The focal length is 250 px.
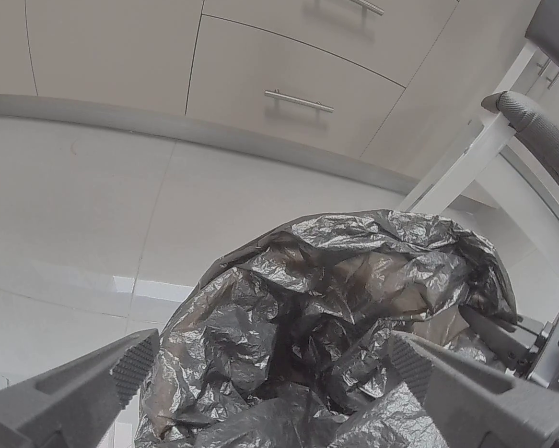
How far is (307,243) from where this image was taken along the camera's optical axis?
0.168 meters

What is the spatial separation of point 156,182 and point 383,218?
0.494 m

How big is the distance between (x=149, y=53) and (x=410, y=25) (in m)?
0.514

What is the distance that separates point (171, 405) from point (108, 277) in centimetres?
32.8

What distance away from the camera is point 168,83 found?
0.434 m

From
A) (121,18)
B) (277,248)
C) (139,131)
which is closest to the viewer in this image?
(277,248)

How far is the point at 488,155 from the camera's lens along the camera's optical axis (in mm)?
205

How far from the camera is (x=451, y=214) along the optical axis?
922 mm

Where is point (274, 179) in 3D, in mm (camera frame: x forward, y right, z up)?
(653, -12, 118)

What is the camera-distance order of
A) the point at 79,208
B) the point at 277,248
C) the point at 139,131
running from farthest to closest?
1. the point at 139,131
2. the point at 79,208
3. the point at 277,248

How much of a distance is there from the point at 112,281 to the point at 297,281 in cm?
34.9

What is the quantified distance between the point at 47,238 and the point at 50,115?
0.403m

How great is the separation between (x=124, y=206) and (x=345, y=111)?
20.66 inches

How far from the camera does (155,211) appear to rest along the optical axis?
1.532 ft

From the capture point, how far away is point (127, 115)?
1.741 feet

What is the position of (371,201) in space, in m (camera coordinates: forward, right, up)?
(0.756, 0.291, 0.070)

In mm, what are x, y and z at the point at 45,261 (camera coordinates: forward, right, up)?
(323, -402, -70)

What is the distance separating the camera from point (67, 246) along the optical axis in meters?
0.355

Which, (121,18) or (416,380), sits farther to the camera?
(121,18)

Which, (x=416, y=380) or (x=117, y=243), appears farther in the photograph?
(x=117, y=243)

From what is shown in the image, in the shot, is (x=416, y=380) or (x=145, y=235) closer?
(x=416, y=380)

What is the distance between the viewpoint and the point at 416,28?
371mm

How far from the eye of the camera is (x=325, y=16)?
36.0 centimetres
